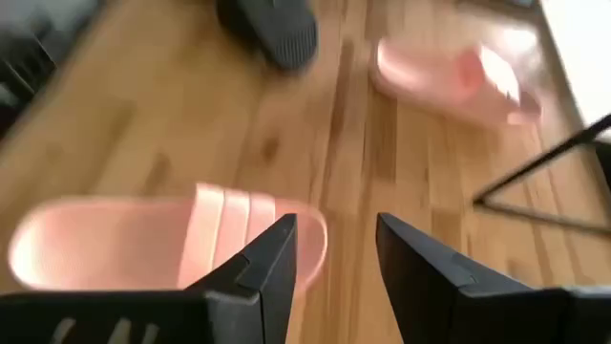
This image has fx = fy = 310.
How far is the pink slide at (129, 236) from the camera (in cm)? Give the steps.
Physical size ≈ 27.2 cm
Endpoints: (14, 235), (327, 240)
Size in the image = √((327 − 14)² + (240 − 235)²) = 313 px
Depth = focal length × physical size / size in the image = 310 × 27.2 / 313 = 26.9 cm
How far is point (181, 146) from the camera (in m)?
0.33
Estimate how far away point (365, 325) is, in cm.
28.9
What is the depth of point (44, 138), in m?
0.30
